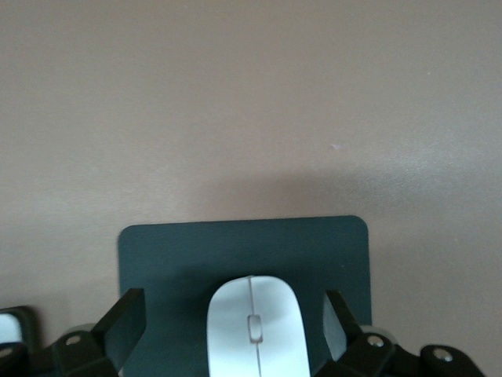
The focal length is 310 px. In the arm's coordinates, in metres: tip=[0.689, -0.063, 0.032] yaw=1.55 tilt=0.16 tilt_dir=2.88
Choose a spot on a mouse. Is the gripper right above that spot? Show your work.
Mouse: pixel (255, 327)
Going straight down, the gripper lands at: (235, 298)
Error right in the image: about 0.011 m
Error up in the image: about -0.016 m
Image right, in the arm's axes = (cos(yaw), sin(yaw)) = (cos(1.55), sin(1.55)) = (0.021, 1.000)
Image up, in the arm's axes = (-sin(yaw), cos(yaw)) = (-1.000, 0.021)
Move = error right * image right + error up * image up = 0.011 * (0.021, 1.000) + (-0.016) * (-1.000, 0.021) = (0.016, 0.011) m
Goal = tip + move = (0.689, -0.063) + (0.016, 0.011) = (0.705, -0.052) m
Distance to move = sqrt(0.016^2 + 0.011^2) = 0.019 m
Lined up (within 0.02 m)? 0.019 < 0.02, so yes
